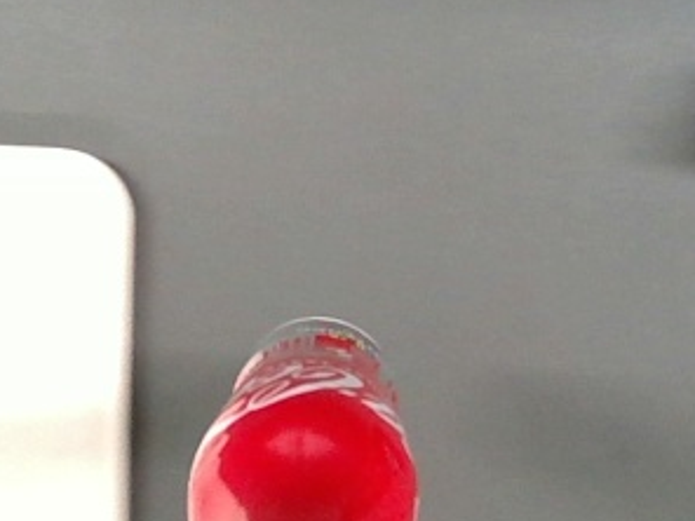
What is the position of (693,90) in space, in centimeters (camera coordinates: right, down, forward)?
(17.5, -8.6, 46.5)

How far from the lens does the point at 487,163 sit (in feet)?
1.55

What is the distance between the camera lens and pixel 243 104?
0.48 meters

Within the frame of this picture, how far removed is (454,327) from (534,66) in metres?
0.14

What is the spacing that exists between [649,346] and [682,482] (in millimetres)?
77

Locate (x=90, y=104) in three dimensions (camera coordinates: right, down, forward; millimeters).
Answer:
(-136, -82, 481)

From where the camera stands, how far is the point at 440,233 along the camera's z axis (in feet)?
1.56

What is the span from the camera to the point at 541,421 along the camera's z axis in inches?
18.93

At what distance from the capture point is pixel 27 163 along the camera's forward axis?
0.48 meters

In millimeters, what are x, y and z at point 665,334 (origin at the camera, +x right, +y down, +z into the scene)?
(167, 39, 474)

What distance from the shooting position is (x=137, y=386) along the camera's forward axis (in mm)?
491

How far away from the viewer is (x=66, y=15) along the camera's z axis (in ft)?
1.57

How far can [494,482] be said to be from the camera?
48.5 centimetres

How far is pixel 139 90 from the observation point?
0.48 m

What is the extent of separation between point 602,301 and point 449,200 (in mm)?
96

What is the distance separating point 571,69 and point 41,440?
346 mm

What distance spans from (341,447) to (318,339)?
0.09 metres

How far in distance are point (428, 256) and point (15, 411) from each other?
0.24 m
